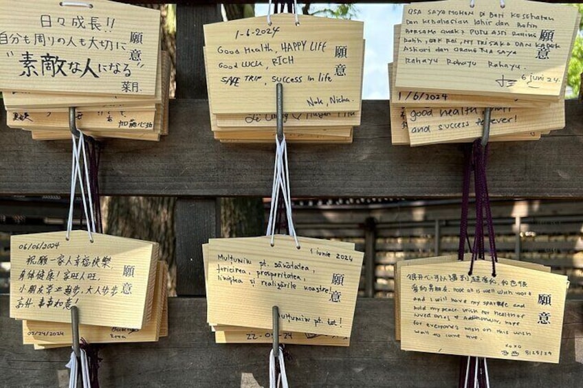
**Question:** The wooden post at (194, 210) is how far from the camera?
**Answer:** Approximately 29.2 in.

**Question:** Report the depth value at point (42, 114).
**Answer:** Point (42, 114) sits about 27.6 in away.

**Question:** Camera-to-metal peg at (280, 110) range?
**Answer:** The depth is 26.8 in.

